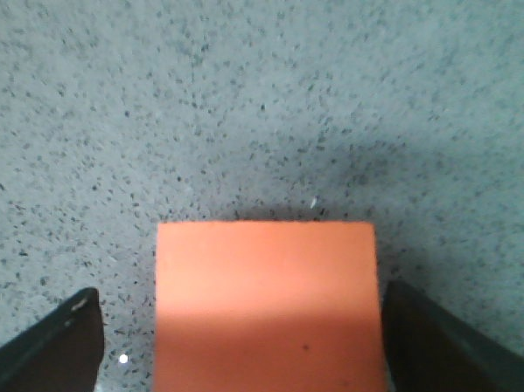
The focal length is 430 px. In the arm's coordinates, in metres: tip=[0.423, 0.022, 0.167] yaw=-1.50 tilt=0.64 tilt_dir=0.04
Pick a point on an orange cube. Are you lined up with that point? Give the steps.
Orange cube: pixel (266, 315)
Going straight down, the gripper lands at: (252, 317)
Error right in the picture ≈ 0.004 m
Error up in the picture ≈ 0.001 m
Picture right, in the arm's axes = (cos(yaw), sin(yaw)) = (cos(-1.50), sin(-1.50)) = (0.071, -0.997)
Picture up, in the arm's axes = (-sin(yaw), cos(yaw)) = (0.997, 0.071)
Move = error right × picture right + error up × picture up = 0.004 × (0.071, -0.997) + 0.001 × (0.997, 0.071) = (0.001, -0.004) m
Target = tip + move = (0.423, 0.022) + (0.001, -0.004) = (0.424, 0.018) m
Distance to move = √(0.001² + (-0.004)²) = 0.004 m
Lined up (within 0.02 m)? 0.004 < 0.02, so yes
